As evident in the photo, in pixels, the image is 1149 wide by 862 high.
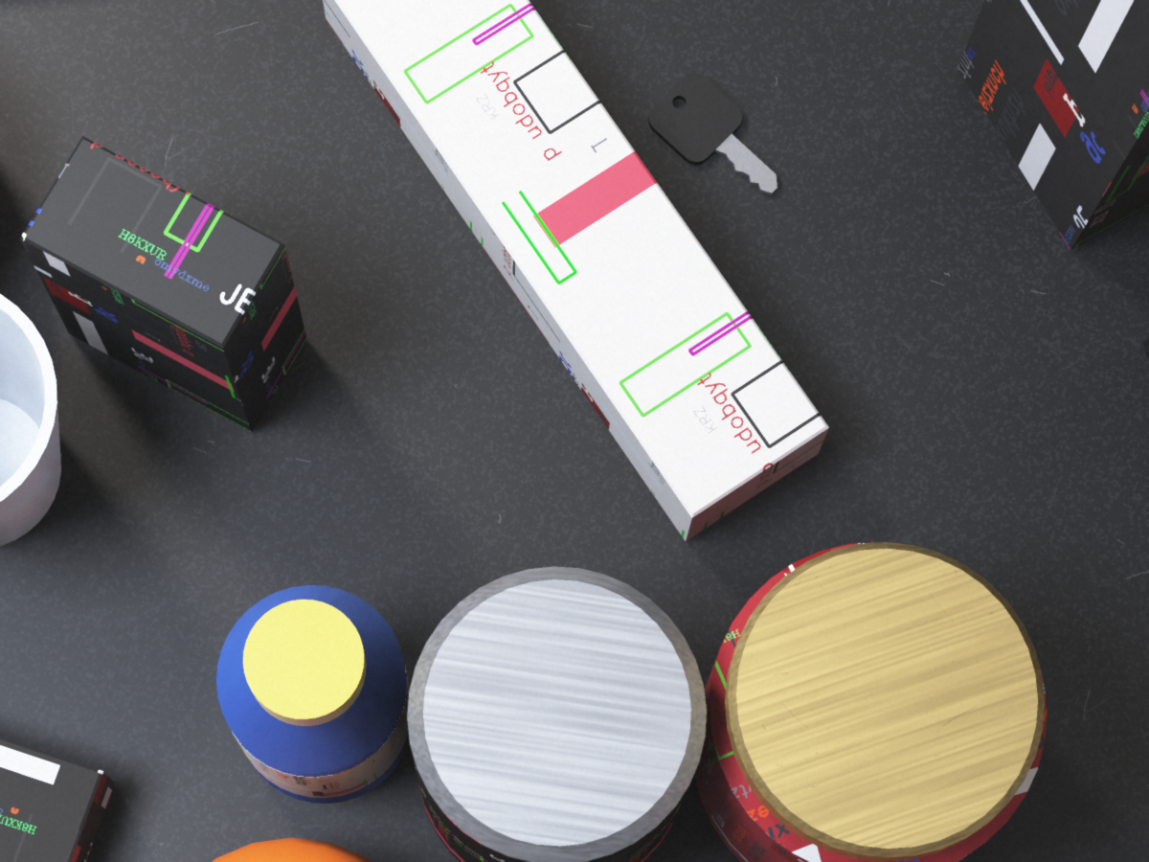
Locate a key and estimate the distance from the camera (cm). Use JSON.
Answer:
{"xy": [707, 129], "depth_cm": 96.2}

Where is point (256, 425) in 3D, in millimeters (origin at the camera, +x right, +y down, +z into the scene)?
(-90, -2, 942)

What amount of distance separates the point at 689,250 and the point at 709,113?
6.0cm

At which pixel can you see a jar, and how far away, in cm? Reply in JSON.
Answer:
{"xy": [870, 712], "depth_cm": 81.9}

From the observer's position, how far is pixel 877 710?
0.82m

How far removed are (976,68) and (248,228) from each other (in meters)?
0.23

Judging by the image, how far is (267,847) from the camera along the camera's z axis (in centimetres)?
86.6

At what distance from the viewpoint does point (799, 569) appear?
0.83 metres

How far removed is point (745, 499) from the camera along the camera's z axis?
93.5 cm

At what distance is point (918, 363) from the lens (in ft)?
3.12

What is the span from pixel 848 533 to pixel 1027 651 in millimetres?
124

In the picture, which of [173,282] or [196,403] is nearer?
[173,282]

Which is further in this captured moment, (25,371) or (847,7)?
(847,7)

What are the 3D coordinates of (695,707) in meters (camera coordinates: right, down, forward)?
(0.030, 0.068, 0.818)

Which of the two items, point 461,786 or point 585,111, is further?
point 585,111

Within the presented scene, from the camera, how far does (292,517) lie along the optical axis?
937 mm

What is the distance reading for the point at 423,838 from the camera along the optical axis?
3.012 ft

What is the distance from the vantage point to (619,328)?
3.001 ft

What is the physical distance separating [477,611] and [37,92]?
0.24m
